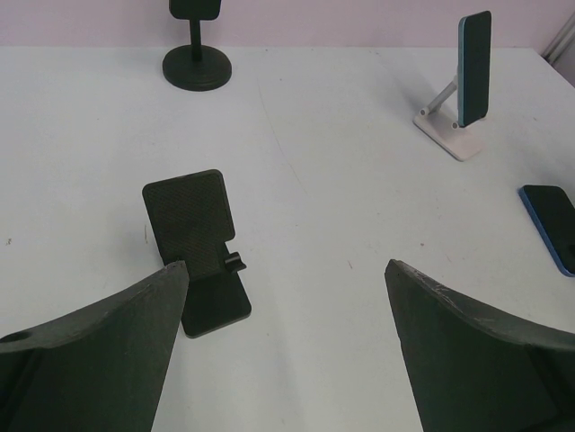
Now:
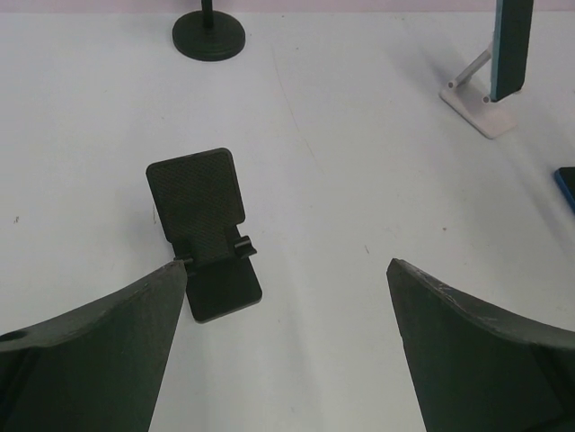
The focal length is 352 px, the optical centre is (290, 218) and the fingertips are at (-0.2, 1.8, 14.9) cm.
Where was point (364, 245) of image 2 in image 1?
[347, 260]
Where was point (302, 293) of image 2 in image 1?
[290, 307]
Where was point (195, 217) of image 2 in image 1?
[188, 234]
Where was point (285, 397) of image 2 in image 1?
[274, 408]
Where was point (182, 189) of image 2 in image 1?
[176, 207]
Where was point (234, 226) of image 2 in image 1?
[224, 243]
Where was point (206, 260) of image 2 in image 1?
[198, 275]
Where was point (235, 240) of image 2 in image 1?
[226, 256]
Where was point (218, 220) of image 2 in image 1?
[210, 237]
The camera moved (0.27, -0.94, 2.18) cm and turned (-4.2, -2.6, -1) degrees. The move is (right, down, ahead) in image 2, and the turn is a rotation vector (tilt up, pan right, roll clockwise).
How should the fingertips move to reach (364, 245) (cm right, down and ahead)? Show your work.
Same point in image 1: (347, 260)
Lens distortion: small, but the point shifts too little to triangulate reliably
Depth ≈ 40.2 cm
Right of the camera = (x − centre x) × depth / focal length = (364 − 290) × 40.2 / 352 = 8.5 cm
Down from the camera = (y − centre y) × depth / focal length = (245 − 218) × 40.2 / 352 = 3.1 cm
From the fingertips = (right, down, depth) − fingertips = (8.5, 3.1, 40.2) − (-0.2, 1.8, 14.9) = (8.7, 1.3, 25.3) cm
Would closing now pinch that exact spot? no
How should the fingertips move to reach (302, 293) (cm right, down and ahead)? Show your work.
Same point in image 1: (290, 307)
Lens distortion: small
Without the rotation = (290, 307) rotated by (4.2, 2.6, 1) degrees = (305, 280)
Parallax in y = 280 − 293 = -13 px
Pixels from centre = 280 − 218 = 62 px
Depth = (focal length × move down − pixels from centre × move ahead) / parallax = (352 × (-0.94) − 62 × 2.18) / (-13) = (-330.88 − 135.16) / (-13) = -466.04 / (-13) = 35.8 cm
Right of the camera = (x − centre x) × depth / focal length = (302 − 290) × 35.8 / 352 = 1.2 cm
Down from the camera = (y − centre y) × depth / focal length = (293 − 218) × 35.8 / 352 = 7.6 cm
From the fingertips = (right, down, depth) − fingertips = (1.2, 7.6, 35.8) − (-0.2, 1.8, 14.9) = (1.4, 5.8, 20.9) cm
Would closing now pinch that exact spot? no
